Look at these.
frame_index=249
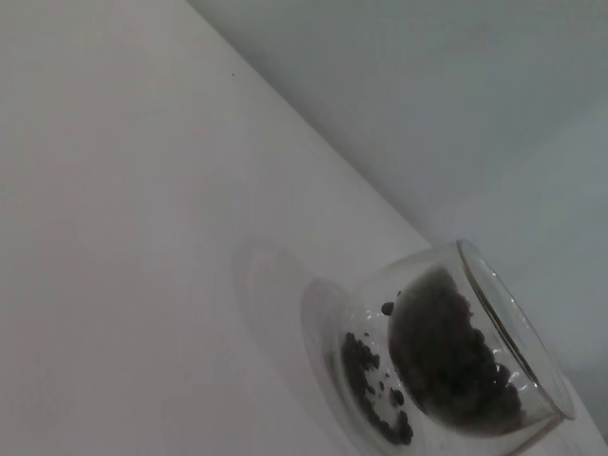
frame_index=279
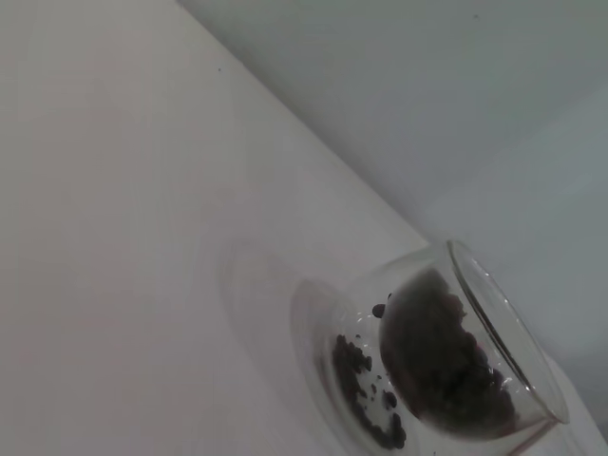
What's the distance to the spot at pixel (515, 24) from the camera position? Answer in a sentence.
Measured from the camera, the spot at pixel (515, 24) is 47.6 centimeters away.
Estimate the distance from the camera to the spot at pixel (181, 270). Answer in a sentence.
The range from the camera to the spot at pixel (181, 270) is 21.7 centimeters.
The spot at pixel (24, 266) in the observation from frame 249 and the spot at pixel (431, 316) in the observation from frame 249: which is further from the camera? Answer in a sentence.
Checking the spot at pixel (24, 266) in the observation from frame 249 against the spot at pixel (431, 316) in the observation from frame 249, the farther from the camera turns out to be the spot at pixel (431, 316) in the observation from frame 249.
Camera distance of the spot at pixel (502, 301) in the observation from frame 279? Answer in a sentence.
Relative to the camera, the spot at pixel (502, 301) in the observation from frame 279 sits at a depth of 28.1 centimeters.
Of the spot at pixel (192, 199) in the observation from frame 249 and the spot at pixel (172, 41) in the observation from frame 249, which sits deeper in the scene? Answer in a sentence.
Checking the spot at pixel (192, 199) in the observation from frame 249 against the spot at pixel (172, 41) in the observation from frame 249, the farther from the camera turns out to be the spot at pixel (172, 41) in the observation from frame 249.
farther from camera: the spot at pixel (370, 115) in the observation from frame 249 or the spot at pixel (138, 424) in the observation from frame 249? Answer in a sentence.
Between the spot at pixel (370, 115) in the observation from frame 249 and the spot at pixel (138, 424) in the observation from frame 249, the more distant from the lens is the spot at pixel (370, 115) in the observation from frame 249.
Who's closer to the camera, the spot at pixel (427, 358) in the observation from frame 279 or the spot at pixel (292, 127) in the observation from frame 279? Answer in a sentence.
Between the spot at pixel (427, 358) in the observation from frame 279 and the spot at pixel (292, 127) in the observation from frame 279, the one that comes first in depth is the spot at pixel (427, 358) in the observation from frame 279.
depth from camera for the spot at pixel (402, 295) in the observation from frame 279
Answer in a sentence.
The scene depth at the spot at pixel (402, 295) in the observation from frame 279 is 25.2 centimeters.
